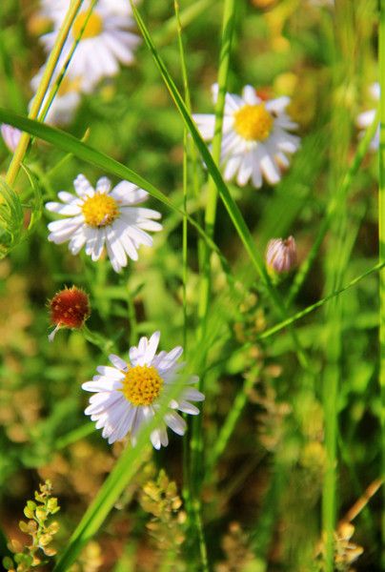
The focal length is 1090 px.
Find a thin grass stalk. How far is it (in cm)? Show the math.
Position in the image: (331, 211)
Edges: (287, 304), (378, 113)
Size in pixels = √((378 − 287)² + (304 − 113)²) = 212 px
Physical size ≈ 5.6 cm
Depth = focal length × physical size ÷ size in pixels = 1090 × 5.6 ÷ 212 = 28.8 cm
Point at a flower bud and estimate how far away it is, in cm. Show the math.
Position in the image: (69, 309)
Edges: (49, 339), (82, 290)
Size in pixels = √((82 − 49)² + (339 − 290)²) = 59 px
Physical size ≈ 1.5 cm
Depth = focal length × physical size ÷ size in pixels = 1090 × 1.5 ÷ 59 = 27.7 cm
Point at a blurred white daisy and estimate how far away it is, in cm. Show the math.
Position in the image: (140, 393)
Edges: (86, 414), (195, 376)
Size in pixels = √((195 − 86)² + (414 − 376)²) = 115 px
Physical size ≈ 2.9 cm
Depth = focal length × physical size ÷ size in pixels = 1090 × 2.9 ÷ 115 = 27.5 cm
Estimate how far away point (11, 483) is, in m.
0.36
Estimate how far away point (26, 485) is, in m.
0.36
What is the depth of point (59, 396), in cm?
37.1
